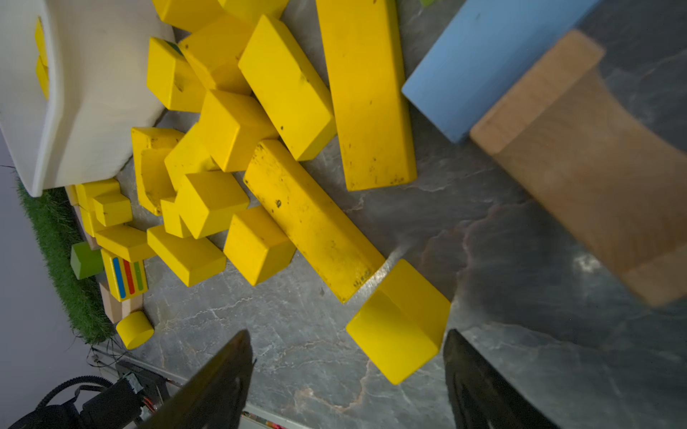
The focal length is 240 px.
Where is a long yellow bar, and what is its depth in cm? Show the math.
Position in the image: (359, 24)
Edge pixels: (332, 95), (401, 87)
Size in the image = sqrt((401 - 332)^2 + (95 - 87)^2) = 69 px
Physical size: about 2.9 cm
Distance = focal length * physical size / size in the image = 240 * 2.9 / 69 = 10.1 cm
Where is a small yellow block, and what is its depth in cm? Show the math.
Position in the image: (292, 93)
Edge pixels: (261, 103), (315, 70)
Size in the image = sqrt((315 - 261)^2 + (103 - 70)^2) = 63 px
Physical size: about 3.2 cm
Distance = focal length * physical size / size in the image = 240 * 3.2 / 63 = 12.2 cm
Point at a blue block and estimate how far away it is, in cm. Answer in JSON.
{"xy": [499, 34], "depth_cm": 7.3}
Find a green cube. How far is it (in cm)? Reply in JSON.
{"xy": [87, 260], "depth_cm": 34.9}
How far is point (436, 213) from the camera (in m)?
0.108
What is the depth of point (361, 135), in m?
0.101
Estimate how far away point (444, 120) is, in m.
0.085
